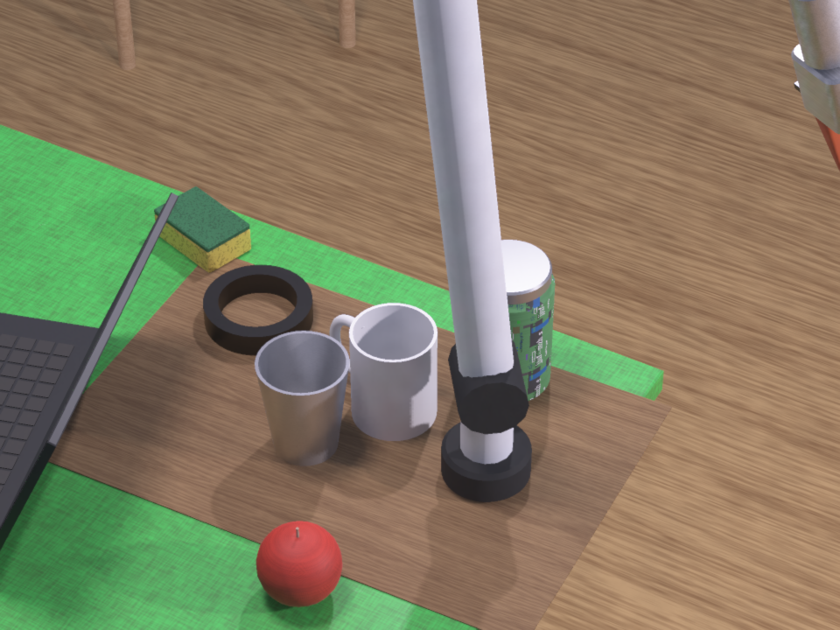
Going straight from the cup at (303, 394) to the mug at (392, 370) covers 0.3 feet.
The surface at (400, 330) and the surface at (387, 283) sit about 0.5 feet from each other.
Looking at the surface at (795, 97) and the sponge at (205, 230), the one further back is the surface at (795, 97).
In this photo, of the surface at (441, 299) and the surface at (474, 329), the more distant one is the surface at (441, 299).
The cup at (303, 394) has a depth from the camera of 6.6 feet.
